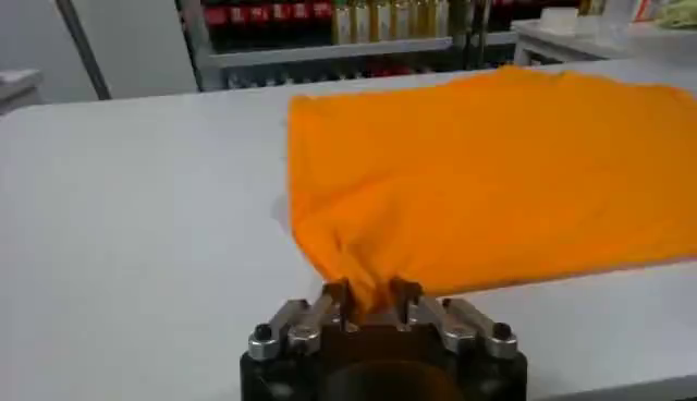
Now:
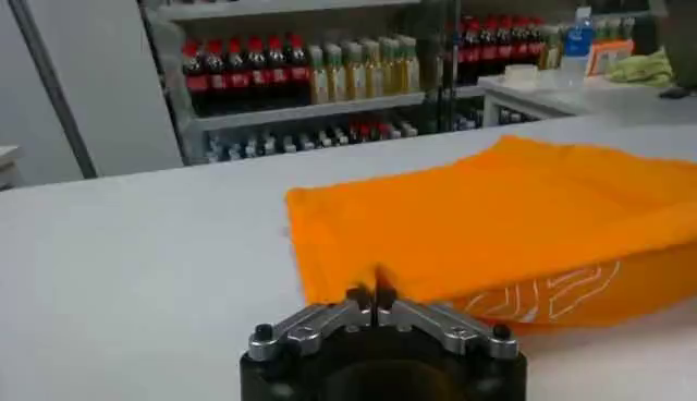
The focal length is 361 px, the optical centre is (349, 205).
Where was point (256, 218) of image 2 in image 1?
[267, 140]
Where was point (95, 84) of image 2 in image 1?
[112, 14]
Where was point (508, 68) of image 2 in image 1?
[545, 10]
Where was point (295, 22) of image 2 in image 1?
out of view
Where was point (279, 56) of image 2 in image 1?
out of view
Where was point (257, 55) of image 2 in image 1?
out of view
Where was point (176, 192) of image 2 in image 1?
[189, 114]
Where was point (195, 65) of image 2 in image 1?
out of view
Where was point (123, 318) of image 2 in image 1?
[133, 218]
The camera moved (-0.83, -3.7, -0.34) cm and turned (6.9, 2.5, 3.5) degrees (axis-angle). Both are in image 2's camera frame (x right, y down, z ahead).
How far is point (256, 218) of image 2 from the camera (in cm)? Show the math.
Same point in image 1: (267, 140)
Lens distortion: small
With the camera's turn undone = (267, 140) rotated by (-6.9, -2.5, -3.5) degrees = (249, 189)
Parallax in y = 189 − 218 = -29 px
Pixels from centre = 189 − 205 = -16 px
Depth = (focal length × move down − pixels from centre × move ahead) ÷ parallax = (361 × (-3.7) − (-16) × (-0.34)) ÷ (-29) = (-1335.7 − 5.44) ÷ (-29) = -1341.14 ÷ (-29) = 46.2 cm
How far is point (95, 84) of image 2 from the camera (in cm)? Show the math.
Same point in image 1: (112, 14)
Lens distortion: small
With the camera's turn undone = (112, 14) rotated by (-6.9, -2.5, -3.5) degrees = (92, 76)
Parallax in y = 76 − 84 = -8 px, too small to triangulate
Depth ≈ 166.4 cm
